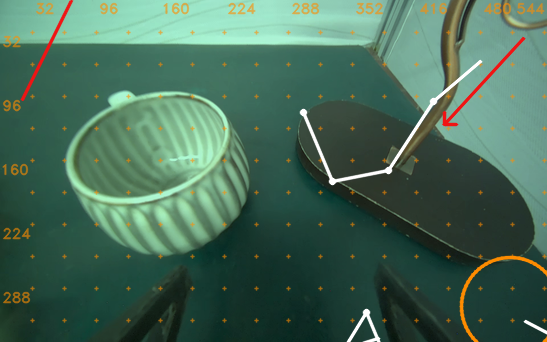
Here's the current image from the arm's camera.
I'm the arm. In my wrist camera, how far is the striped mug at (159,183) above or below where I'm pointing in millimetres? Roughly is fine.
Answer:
3 up
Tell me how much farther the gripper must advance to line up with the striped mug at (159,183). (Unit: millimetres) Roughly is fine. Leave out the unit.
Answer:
79
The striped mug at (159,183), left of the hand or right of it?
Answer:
left
